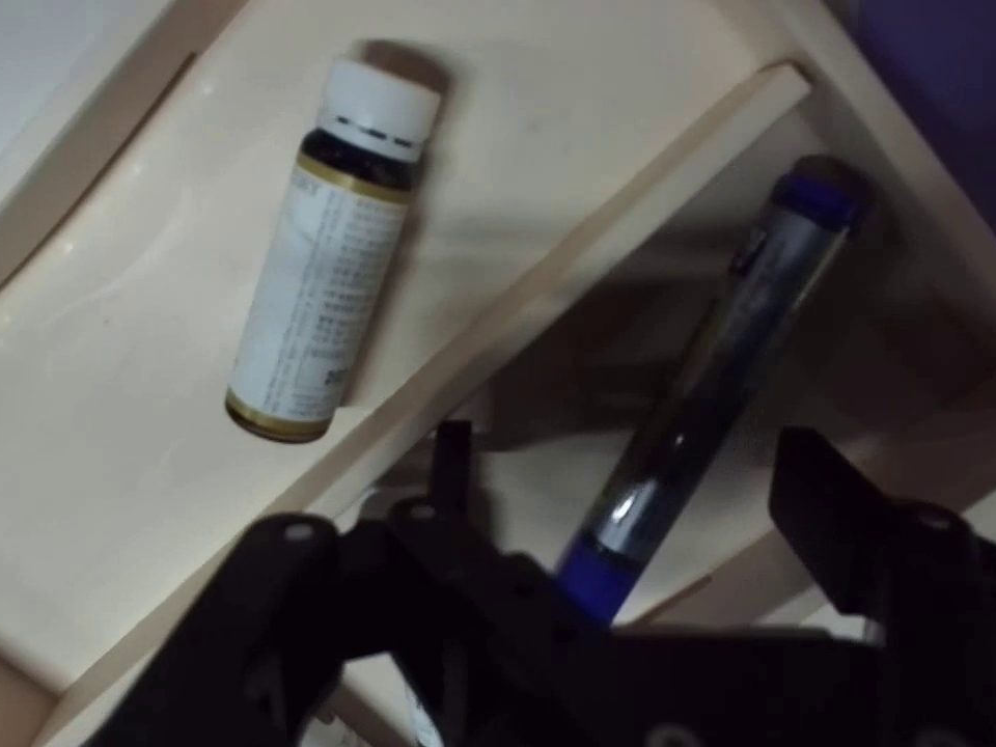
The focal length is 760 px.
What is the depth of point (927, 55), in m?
0.154
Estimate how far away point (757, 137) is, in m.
0.159
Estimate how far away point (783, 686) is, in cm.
8.8
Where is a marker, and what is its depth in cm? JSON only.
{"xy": [702, 383], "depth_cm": 16.5}
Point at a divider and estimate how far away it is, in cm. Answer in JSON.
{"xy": [536, 281], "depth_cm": 16.5}
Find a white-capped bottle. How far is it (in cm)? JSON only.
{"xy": [317, 258], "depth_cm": 14.9}
